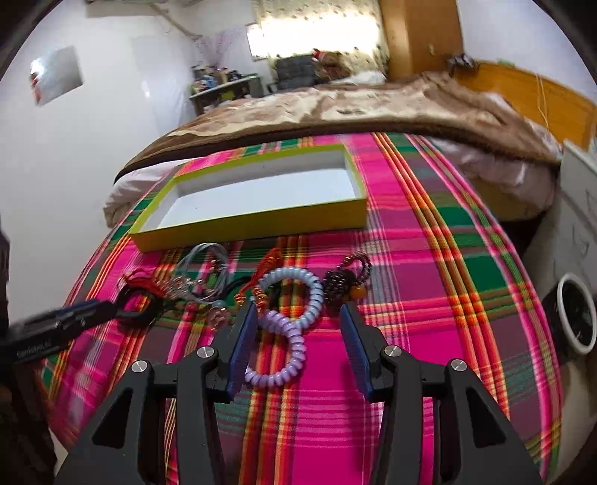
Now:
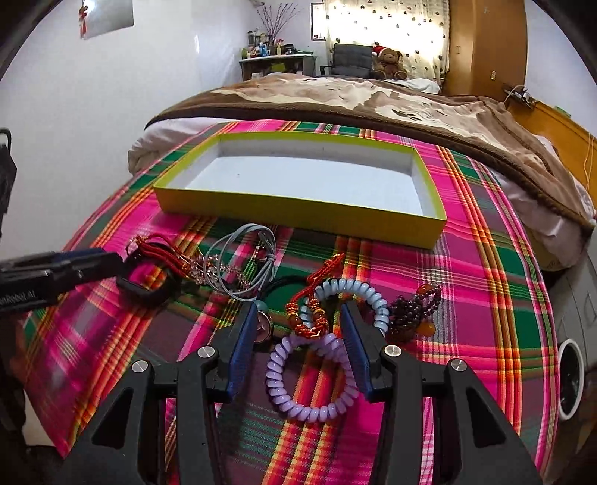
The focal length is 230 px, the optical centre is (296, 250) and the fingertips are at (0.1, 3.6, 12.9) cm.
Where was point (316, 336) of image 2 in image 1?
[257, 315]
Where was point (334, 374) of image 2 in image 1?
[285, 345]
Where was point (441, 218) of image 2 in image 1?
[363, 198]
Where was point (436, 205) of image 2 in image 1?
[361, 188]
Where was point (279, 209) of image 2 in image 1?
[232, 227]
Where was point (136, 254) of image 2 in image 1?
[125, 290]
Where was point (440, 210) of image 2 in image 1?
[363, 190]
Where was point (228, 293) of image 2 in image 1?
[197, 300]
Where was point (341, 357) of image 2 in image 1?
[289, 331]
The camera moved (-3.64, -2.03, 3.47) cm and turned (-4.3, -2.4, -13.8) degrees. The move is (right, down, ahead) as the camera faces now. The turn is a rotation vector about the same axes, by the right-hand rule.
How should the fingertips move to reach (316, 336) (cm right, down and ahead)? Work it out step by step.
In image 1: (257, 315)
Lens distortion: small
With the camera's turn undone = (257, 315) rotated by (4.3, 2.4, 13.8) degrees = (255, 287)
Disparity in x = 255 - 316 = -61 px
Pixels from centre = 255 - 296 = -41 px
Depth = (focal length * move right - pixels from centre * move ahead) / disparity = (230 * (-3.64) - (-41) * 3.47) / (-61) = (-837.2 - (-142.27)) / (-61) = -694.93 / (-61) = 11.4 cm
Right of the camera ≈ 1.0 cm
Down from the camera ≈ 4.5 cm
Offset = (right, down, depth) - fingertips = (1.0, 4.5, 11.4) - (0.1, 3.6, 12.9) = (0.9, 0.9, -1.5) cm
Between the fingers? yes
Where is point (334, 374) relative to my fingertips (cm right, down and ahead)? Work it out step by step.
In image 1: (285, 345)
Lens distortion: too large to triangulate
Depth ≈ 11.7 cm
Right of the camera ≈ 2.2 cm
Down from the camera ≈ 7.1 cm
Offset = (right, down, depth) - fingertips = (2.2, 7.1, 11.7) - (0.1, 3.6, 12.9) = (2.1, 3.5, -1.2) cm
Between the fingers? no
